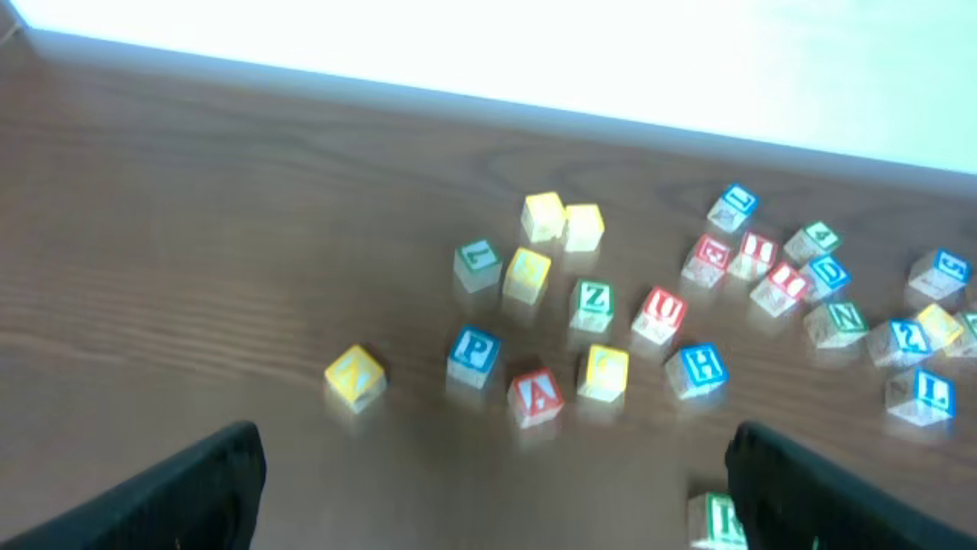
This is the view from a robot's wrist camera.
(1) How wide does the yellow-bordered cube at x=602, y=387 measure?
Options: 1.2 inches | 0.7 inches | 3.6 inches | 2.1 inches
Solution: 1.2 inches
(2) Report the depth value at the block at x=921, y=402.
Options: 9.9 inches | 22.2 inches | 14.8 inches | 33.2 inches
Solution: 14.8 inches
